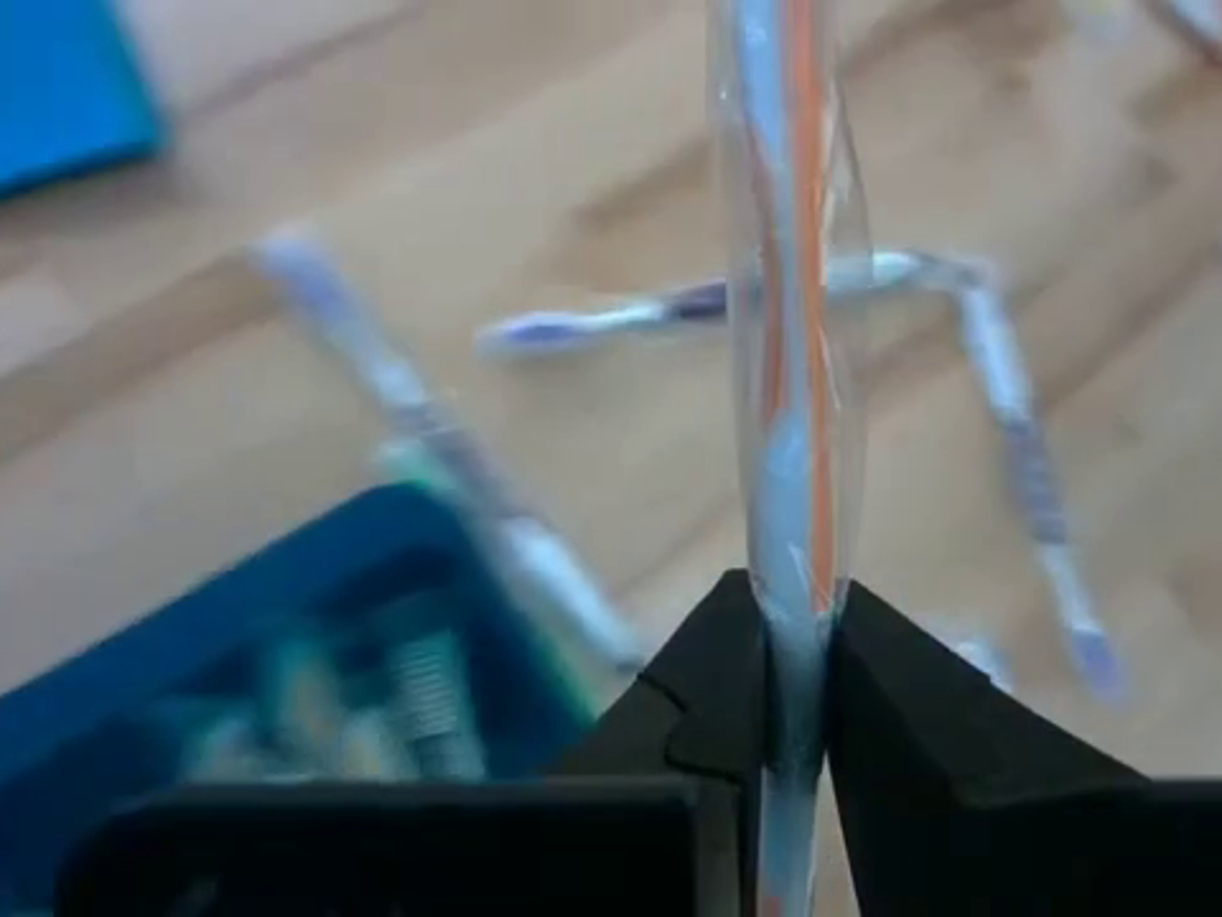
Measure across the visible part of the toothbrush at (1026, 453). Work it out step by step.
True span ~ 17.9 cm
Endpoints: (971, 286), (1109, 699)
Span in the image = sqrt((1109 - 971)**2 + (699 - 286)**2) = 435 px
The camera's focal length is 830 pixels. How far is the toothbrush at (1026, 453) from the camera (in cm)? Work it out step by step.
Distance = focal length * true span / span in the image = 830 * 17.9 / 435 = 34.2 cm
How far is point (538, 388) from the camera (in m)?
0.285
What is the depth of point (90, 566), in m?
0.237
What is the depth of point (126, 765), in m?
0.225
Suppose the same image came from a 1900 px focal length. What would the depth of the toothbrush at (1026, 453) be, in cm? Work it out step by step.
Distance = focal length * true span / span in the image = 1900 * 17.9 / 435 = 78.2 cm
